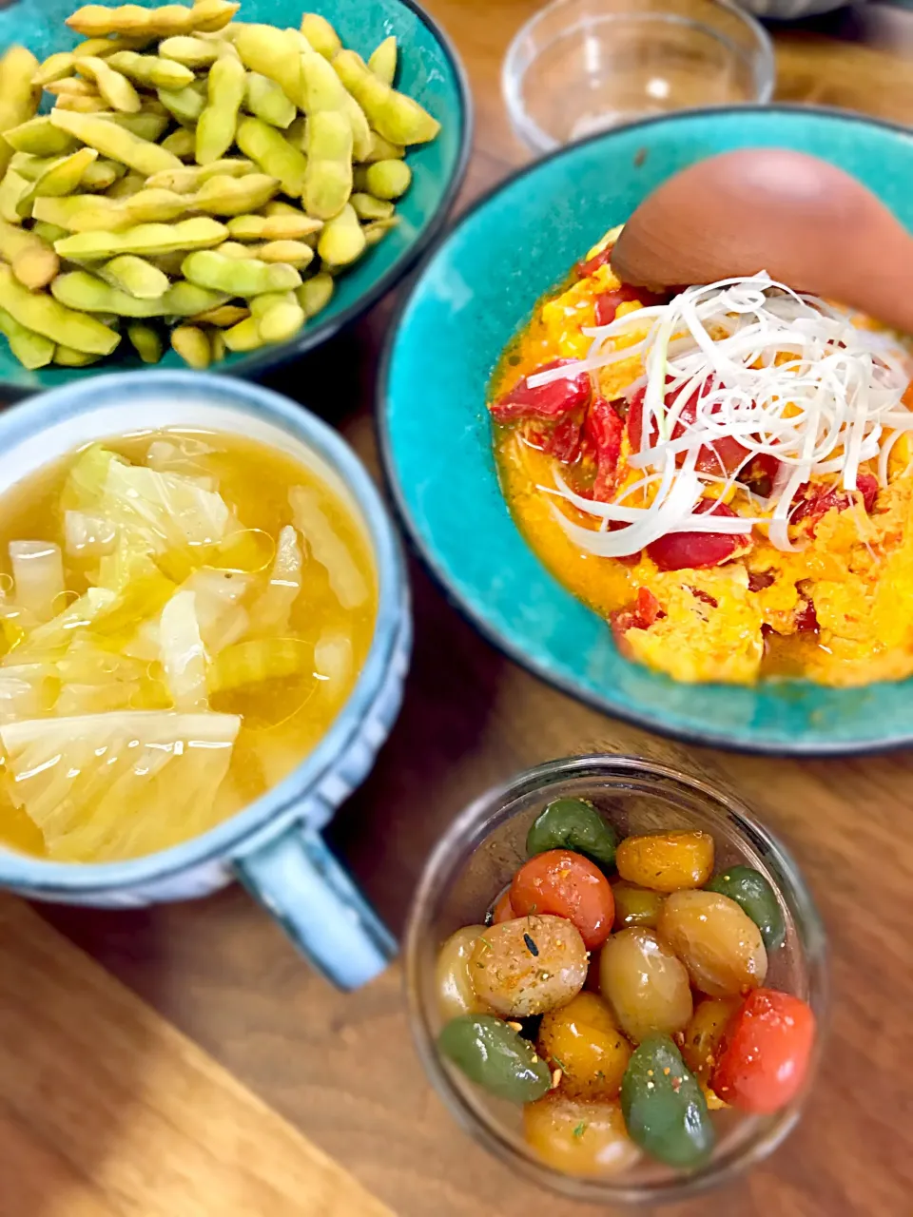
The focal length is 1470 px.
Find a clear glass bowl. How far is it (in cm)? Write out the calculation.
Position in the image: (490, 873)
Edges: (552, 763), (669, 1198)
Span in pixels = sqrt((669 - 552)^2 + (1198 - 763)^2) = 450 px
Physical span: about 11.3 cm
Depth = focal length * physical span / span in pixels = 1470 * 11.3 / 450 = 36.9 cm
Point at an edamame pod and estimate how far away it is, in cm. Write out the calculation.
Position in the image: (144, 240)
Edges: (56, 250), (226, 230)
Span in pixels = sqrt((226 - 56)^2 + (250 - 230)^2) = 171 px
Physical span: about 5.0 cm
Depth = focal length * physical span / span in pixels = 1470 * 5.0 / 171 = 43.0 cm
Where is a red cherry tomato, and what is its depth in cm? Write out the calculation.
Position in the image: (765, 1052)
Edges: (743, 1110), (787, 994)
Span in pixels = sqrt((787 - 743)^2 + (1110 - 994)^2) = 124 px
Physical span: about 2.9 cm
Depth = focal length * physical span / span in pixels = 1470 * 2.9 / 124 = 34.4 cm
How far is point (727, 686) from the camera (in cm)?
37.6
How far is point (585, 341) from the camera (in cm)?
44.3
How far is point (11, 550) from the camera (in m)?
0.385
